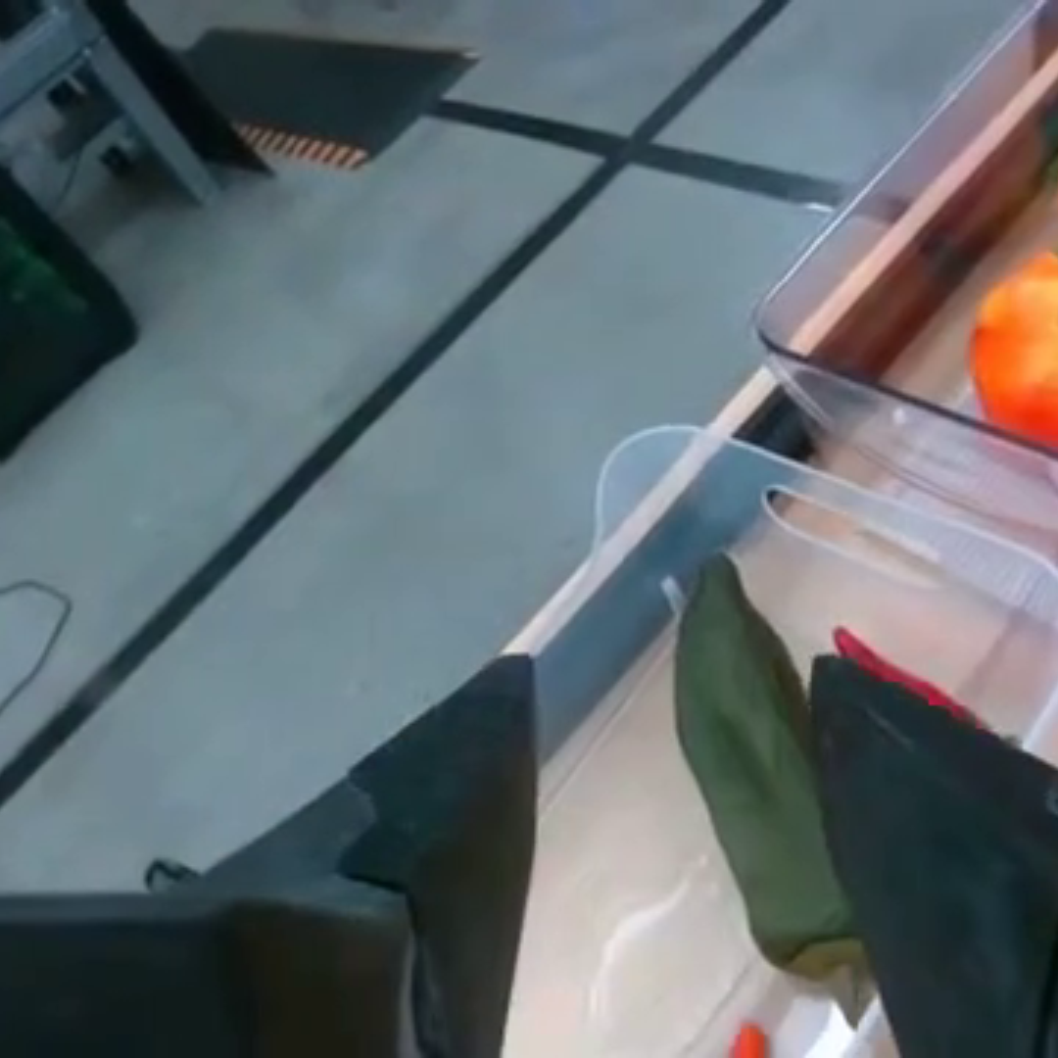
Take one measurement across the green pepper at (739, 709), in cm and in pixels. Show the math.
True span ≈ 13.0 cm
Opposite edges: (706, 562), (800, 977)
Span in the image = √((800 − 706)² + (977 − 562)²) = 426 px
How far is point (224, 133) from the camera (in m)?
2.655
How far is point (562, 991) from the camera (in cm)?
28.1
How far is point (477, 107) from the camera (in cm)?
240.9
